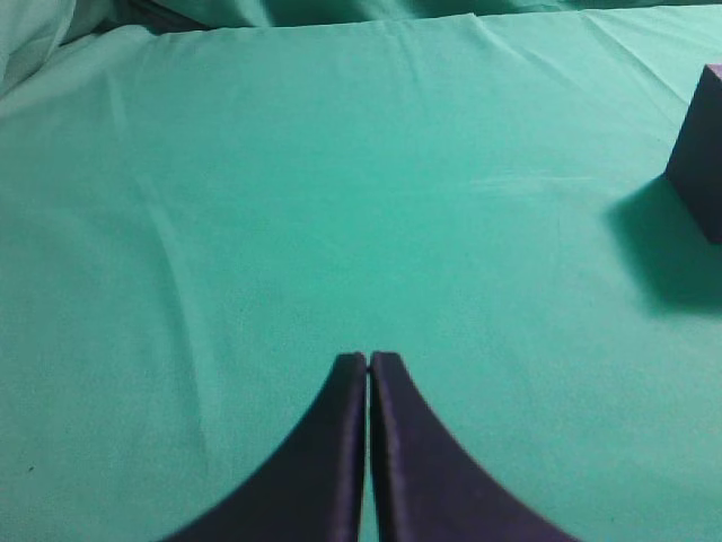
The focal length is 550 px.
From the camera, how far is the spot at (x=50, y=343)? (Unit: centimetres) About 30.4 centimetres.
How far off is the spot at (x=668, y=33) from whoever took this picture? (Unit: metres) Approximately 0.556 metres.
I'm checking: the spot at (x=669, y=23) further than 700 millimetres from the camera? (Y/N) N
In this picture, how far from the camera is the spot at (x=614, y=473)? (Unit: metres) Roughly 0.234 metres from the viewpoint.
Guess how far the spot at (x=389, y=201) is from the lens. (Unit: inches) Around 15.0 inches.
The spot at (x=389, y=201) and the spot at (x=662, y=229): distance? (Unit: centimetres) Estimated: 17.1 centimetres.
